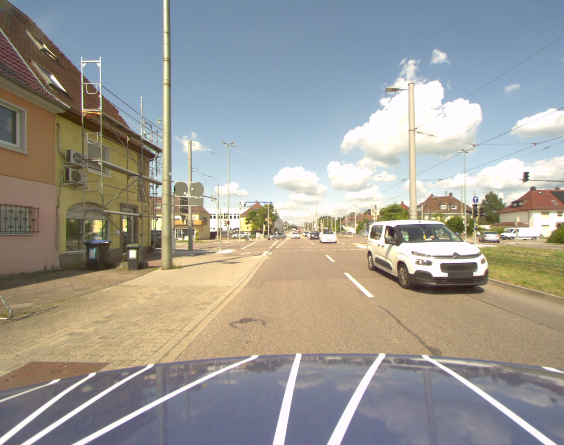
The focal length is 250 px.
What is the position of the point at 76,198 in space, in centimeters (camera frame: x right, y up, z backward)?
(-846, 96, -1095)

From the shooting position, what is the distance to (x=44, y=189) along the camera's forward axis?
31.7 feet

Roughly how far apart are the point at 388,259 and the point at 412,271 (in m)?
0.97

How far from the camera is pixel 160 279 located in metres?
8.35

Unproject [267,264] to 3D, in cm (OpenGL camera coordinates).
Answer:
(-62, -205, -1206)

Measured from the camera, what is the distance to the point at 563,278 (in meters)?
6.59

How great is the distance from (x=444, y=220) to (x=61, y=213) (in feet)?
207

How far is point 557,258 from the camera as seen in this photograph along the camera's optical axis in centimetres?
1124

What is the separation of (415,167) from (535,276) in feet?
21.9

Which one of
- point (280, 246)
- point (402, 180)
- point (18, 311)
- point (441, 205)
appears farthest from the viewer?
point (441, 205)

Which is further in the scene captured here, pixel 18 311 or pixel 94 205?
pixel 94 205

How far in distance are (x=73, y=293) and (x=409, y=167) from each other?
13589 mm

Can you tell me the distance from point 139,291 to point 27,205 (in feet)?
19.1

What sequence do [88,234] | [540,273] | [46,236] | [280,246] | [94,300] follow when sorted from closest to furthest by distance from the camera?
[94,300] < [540,273] < [46,236] < [88,234] < [280,246]

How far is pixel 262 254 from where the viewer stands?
16.6m

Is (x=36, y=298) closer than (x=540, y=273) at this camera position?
Yes

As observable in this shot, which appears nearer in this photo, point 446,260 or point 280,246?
point 446,260

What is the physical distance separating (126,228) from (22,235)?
21.3 ft

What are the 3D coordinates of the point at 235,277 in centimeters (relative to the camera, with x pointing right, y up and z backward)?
(-159, -193, -873)

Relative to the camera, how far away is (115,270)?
959 cm

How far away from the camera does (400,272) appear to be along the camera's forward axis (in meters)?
6.02

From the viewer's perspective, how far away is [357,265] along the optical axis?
1051 cm

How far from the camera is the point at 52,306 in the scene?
5527 mm
